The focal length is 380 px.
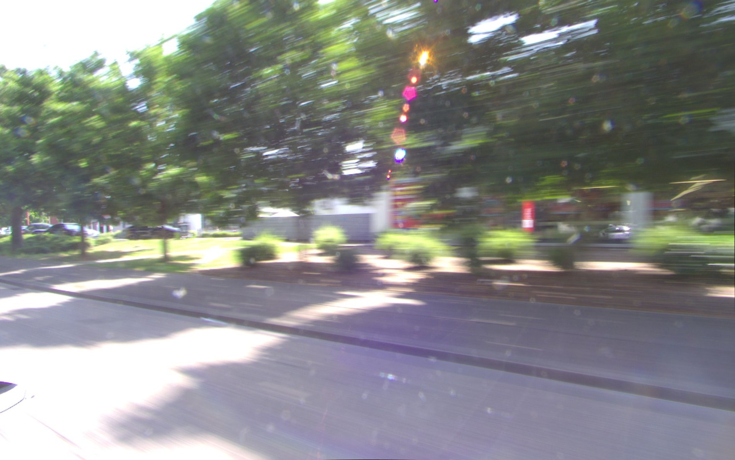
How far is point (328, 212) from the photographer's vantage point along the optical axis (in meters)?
25.5

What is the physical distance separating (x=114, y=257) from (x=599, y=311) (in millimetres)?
21367

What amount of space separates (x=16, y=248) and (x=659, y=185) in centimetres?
3291

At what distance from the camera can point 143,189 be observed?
47.1 feet

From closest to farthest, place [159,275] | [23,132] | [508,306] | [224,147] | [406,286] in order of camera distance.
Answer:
[508,306]
[406,286]
[224,147]
[159,275]
[23,132]

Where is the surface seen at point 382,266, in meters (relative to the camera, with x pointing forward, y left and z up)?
(12.25, -0.48, -0.93)

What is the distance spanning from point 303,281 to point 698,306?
8238mm

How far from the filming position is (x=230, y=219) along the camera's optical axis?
42.1 feet

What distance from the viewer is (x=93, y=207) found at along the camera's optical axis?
15.6 meters

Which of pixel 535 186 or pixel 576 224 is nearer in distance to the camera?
pixel 535 186

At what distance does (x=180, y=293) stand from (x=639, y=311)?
930 cm

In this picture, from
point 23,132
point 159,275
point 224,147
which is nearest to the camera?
point 224,147

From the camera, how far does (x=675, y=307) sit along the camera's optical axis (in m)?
6.19

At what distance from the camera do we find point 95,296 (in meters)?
9.33

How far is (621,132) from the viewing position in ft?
20.2

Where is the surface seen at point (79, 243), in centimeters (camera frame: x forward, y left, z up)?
(2508, 1927, -41)

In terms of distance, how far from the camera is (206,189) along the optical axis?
50.6 ft

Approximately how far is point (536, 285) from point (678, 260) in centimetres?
288

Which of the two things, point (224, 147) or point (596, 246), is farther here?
point (596, 246)

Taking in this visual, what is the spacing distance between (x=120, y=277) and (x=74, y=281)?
1.16 meters

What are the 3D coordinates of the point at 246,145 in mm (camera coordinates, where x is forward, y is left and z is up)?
(9474, 3071, 2207)

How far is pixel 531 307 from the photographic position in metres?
6.60

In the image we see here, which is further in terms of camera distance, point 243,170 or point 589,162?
point 243,170
